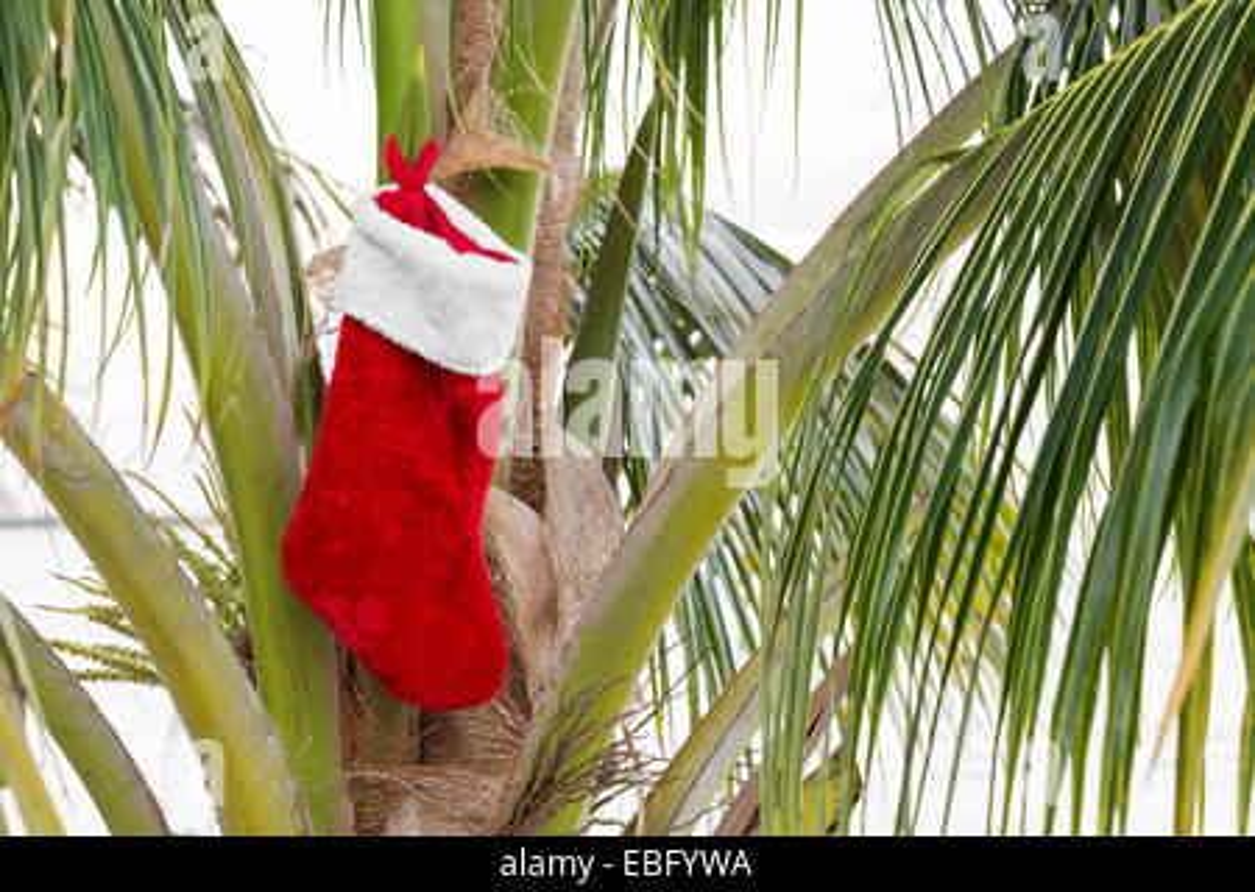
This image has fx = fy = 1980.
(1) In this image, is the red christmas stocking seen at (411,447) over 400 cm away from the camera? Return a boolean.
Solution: false
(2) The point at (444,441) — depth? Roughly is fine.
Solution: In camera coordinates, the point at (444,441) has a depth of 155 cm.
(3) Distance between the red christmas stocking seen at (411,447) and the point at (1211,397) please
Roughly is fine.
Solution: As the crow flies, the red christmas stocking seen at (411,447) to the point at (1211,397) is 69 cm.
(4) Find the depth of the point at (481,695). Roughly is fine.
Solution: Along the camera's viewing axis, the point at (481,695) is 156 cm out.
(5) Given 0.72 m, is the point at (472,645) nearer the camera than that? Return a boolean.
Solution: false
